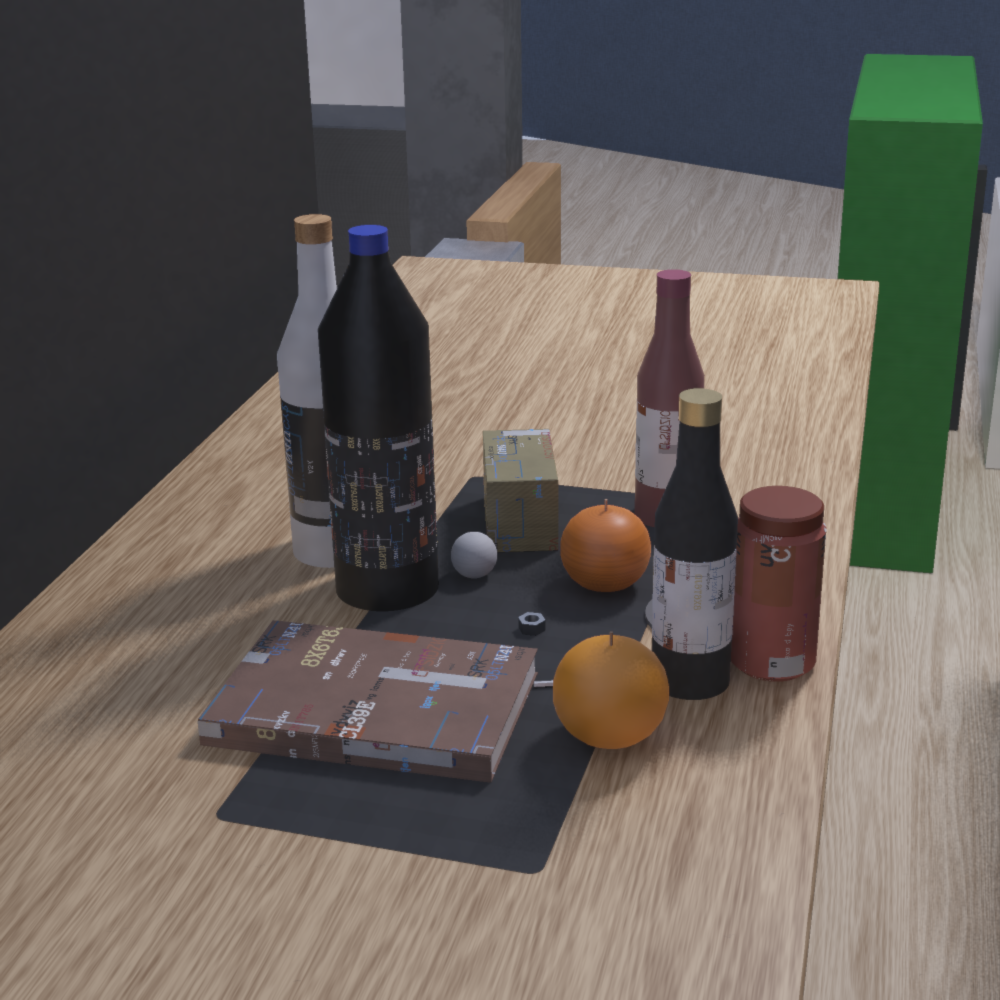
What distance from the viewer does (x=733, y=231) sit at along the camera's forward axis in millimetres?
4569

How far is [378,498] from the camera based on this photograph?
4.139 feet

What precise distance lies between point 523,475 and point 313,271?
0.256 meters

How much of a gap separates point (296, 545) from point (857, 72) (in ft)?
12.821

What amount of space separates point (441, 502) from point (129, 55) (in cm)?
61.5

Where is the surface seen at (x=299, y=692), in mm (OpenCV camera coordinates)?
(-147, 141, 1152)

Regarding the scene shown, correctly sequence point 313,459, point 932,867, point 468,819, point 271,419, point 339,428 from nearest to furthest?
1. point 468,819
2. point 339,428
3. point 313,459
4. point 271,419
5. point 932,867

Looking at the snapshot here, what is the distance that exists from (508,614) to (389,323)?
0.860 ft

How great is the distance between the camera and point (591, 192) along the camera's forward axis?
5017mm

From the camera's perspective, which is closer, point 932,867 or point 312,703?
point 312,703

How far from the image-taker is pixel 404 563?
1291 mm

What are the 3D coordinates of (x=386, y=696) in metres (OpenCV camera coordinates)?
(-0.083, 0.143, 1.145)

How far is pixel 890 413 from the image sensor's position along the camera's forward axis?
2.527m

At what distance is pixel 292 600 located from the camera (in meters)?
1.326

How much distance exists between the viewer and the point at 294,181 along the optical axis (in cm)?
217.4

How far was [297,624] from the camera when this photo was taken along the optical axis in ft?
4.080

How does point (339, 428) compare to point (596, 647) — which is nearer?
point (596, 647)

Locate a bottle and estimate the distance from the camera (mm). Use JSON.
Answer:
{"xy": [662, 390], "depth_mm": 1382}
